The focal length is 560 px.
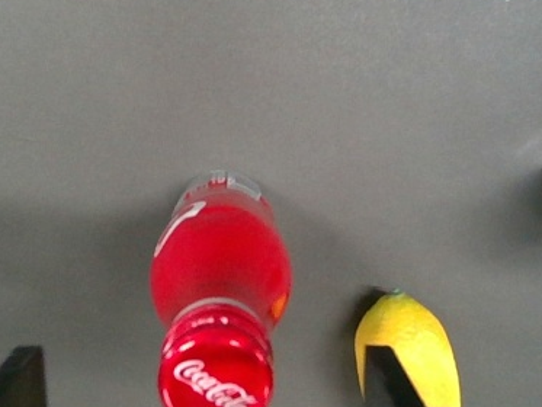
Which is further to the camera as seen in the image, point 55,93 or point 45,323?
point 45,323

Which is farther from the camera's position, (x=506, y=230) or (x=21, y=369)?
(x=506, y=230)

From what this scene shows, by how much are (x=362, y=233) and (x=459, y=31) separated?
0.123 metres

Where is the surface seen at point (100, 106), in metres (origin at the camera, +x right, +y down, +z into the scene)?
(-0.092, -0.052, 0.295)

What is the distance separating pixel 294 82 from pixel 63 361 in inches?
8.10

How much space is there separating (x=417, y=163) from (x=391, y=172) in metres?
0.015

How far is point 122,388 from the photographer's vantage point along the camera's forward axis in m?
0.327

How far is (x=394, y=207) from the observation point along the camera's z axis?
1.054 ft

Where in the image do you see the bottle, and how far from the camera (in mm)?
(218, 266), 181 mm

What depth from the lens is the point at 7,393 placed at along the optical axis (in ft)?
0.396

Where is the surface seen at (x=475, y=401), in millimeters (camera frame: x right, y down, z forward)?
(121, 118, 350)

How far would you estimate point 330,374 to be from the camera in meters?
0.337

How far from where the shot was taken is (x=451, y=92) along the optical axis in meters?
0.312

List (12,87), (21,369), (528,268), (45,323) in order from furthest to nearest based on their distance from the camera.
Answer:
(528,268), (45,323), (12,87), (21,369)

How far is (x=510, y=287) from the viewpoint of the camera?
337 mm

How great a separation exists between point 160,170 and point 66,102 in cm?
6.3

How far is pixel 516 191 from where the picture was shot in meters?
0.326

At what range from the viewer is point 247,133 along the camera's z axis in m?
0.305
